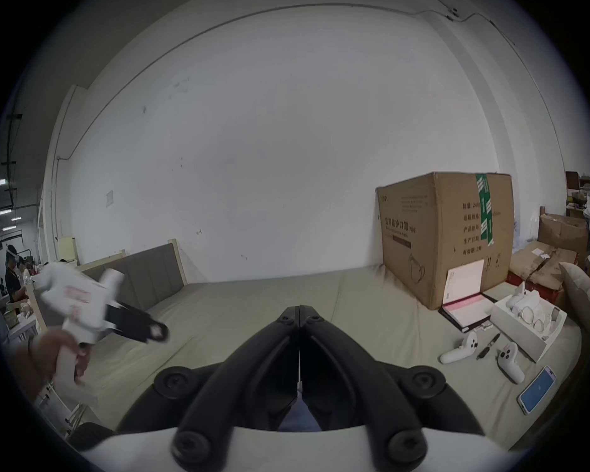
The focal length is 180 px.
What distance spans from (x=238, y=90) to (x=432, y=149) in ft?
4.858

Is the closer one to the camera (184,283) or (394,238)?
(394,238)

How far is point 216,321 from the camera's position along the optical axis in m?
0.686

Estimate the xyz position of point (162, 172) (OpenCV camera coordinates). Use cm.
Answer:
(-111.7, -52.9, 117.1)

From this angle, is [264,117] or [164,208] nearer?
[264,117]

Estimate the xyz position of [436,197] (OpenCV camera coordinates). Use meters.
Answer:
(0.451, -0.123, 0.445)

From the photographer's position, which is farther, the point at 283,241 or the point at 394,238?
the point at 283,241

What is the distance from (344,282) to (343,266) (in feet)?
0.741

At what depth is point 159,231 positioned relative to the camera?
1.256 meters

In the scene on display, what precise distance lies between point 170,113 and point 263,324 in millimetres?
1797

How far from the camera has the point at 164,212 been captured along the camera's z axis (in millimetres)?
1221

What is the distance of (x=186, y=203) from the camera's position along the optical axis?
3.886ft

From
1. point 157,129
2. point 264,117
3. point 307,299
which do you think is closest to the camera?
point 307,299

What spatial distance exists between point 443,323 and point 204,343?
2.771 ft

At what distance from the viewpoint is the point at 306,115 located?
1.001 meters

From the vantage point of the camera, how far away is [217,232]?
1190mm

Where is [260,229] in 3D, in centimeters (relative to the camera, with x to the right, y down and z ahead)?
(-22.9, -4.2, 115.3)

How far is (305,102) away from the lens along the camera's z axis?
98.4cm

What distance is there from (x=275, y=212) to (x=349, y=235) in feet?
1.608

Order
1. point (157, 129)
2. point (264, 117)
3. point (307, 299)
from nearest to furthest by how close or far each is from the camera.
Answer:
point (307, 299) → point (264, 117) → point (157, 129)

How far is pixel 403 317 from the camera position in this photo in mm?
512

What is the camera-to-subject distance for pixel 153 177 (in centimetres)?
118.7

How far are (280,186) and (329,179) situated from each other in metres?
0.310
